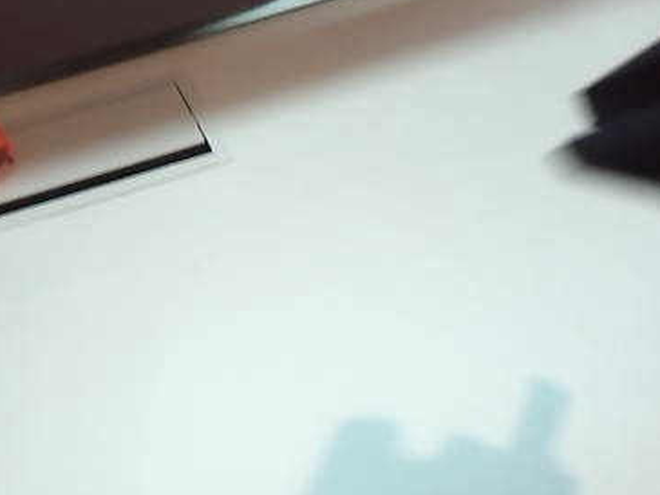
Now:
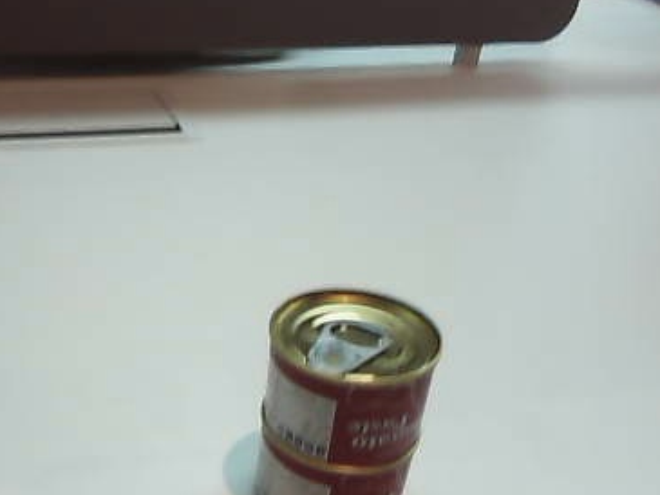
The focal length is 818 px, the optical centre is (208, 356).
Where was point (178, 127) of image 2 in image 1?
[206, 144]
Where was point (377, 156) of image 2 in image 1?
[406, 155]
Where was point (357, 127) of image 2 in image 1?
[384, 106]
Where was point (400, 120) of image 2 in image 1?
[429, 83]
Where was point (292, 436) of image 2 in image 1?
out of view
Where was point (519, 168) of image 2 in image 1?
[551, 149]
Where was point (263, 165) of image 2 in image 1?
[295, 193]
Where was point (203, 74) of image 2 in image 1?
[222, 39]
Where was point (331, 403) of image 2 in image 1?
out of view
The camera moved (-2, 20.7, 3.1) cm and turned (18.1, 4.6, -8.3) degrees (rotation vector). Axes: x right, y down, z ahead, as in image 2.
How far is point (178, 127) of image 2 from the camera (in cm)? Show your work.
Match in image 1: (206, 144)
Lens distortion: small
With the camera's turn undone = (206, 144) rotated by (-18.1, -4.6, 8.3) degrees = (152, 403)
Parallax in y = 403 − 127 = 276 px
Pixels from centre = 403 − 356 = 47 px
Depth = (focal length × move down − pixels from centre × move ahead) / parallax = (818 × 20.7 − 47 × 3.1) / 276 = (16932.6 − 145.7) / 276 = 16786.9 / 276 = 60.8 cm
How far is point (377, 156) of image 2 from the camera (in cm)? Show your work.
Match in image 1: (406, 155)
Lens distortion: small
With the camera's turn undone = (406, 155) rotated by (-18.1, -4.6, 8.3) degrees = (341, 443)
Parallax in y = 443 − 156 = 287 px
Pixels from centre = 443 − 356 = 87 px
Depth = (focal length × move down − pixels from centre × move ahead) / parallax = (818 × 20.7 − 87 × 3.1) / 287 = (16932.6 − 269.7) / 287 = 16662.9 / 287 = 58.1 cm
